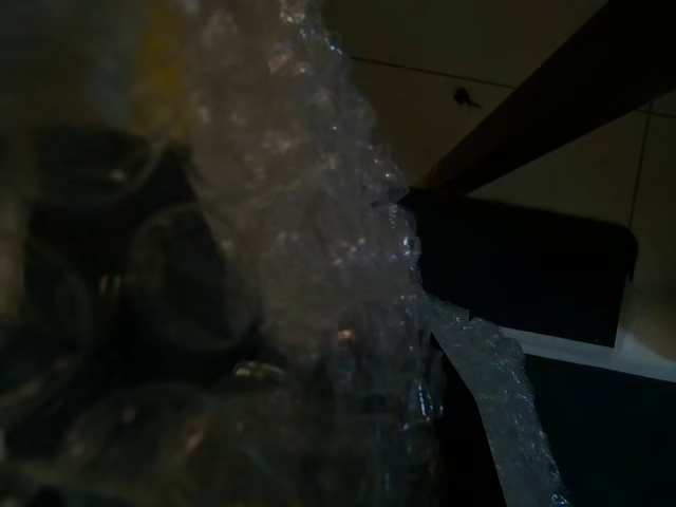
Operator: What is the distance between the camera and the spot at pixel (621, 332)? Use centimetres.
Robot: 58.1 cm
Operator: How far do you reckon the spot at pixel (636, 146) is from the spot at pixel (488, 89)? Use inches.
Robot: 9.5 in
